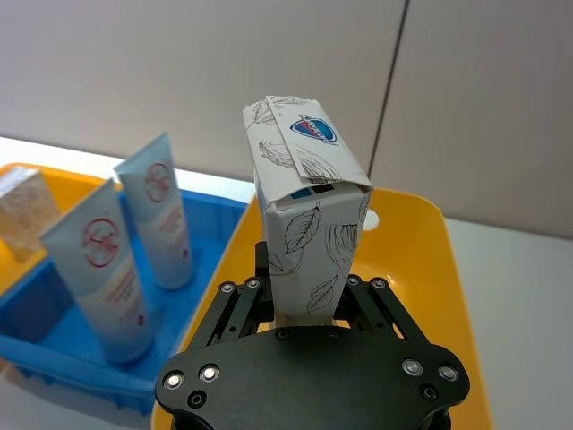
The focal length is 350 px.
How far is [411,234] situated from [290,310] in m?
0.26

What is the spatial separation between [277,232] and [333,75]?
39.5cm

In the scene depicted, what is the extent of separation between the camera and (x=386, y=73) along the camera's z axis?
0.43 meters

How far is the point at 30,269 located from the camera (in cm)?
33.2

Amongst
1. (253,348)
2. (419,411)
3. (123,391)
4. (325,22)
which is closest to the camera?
(419,411)

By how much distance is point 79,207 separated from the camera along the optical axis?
243mm

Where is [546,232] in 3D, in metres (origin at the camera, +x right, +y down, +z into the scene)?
(0.386, 0.028, 0.520)

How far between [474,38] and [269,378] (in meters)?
0.43

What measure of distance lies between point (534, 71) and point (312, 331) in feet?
1.40

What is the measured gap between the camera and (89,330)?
0.36 metres

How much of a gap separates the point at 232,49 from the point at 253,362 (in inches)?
17.34

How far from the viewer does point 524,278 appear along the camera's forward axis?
46.2 cm

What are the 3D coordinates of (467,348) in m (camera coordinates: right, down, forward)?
(0.115, 0.087, 0.223)

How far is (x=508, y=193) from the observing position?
1.596ft

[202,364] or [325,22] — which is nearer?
[202,364]

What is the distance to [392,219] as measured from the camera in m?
0.36

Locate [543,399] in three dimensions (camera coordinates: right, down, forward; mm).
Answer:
(250, 182, 342)

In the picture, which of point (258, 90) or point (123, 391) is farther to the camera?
point (258, 90)

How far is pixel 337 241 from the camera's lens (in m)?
0.11

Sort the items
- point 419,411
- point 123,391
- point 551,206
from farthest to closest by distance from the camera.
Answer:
point 551,206 → point 123,391 → point 419,411

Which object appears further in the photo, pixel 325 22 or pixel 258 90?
pixel 258 90

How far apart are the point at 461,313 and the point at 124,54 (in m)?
0.53

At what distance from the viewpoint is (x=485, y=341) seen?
387 millimetres
